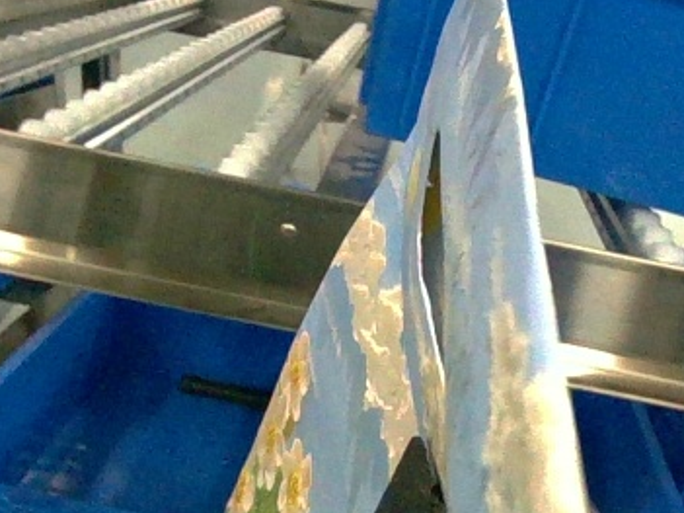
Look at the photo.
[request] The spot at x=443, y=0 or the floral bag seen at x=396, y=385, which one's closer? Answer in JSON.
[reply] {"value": "floral bag seen at x=396, y=385"}
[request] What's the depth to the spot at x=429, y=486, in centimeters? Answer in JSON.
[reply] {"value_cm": 8.3}
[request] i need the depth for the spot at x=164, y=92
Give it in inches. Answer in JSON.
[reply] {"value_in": 32.3}
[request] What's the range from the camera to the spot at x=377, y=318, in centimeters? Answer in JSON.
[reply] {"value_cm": 13.6}
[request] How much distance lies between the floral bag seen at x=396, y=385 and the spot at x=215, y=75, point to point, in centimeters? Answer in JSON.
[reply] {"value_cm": 89.3}
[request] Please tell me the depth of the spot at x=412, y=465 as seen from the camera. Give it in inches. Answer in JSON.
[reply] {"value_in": 3.5}
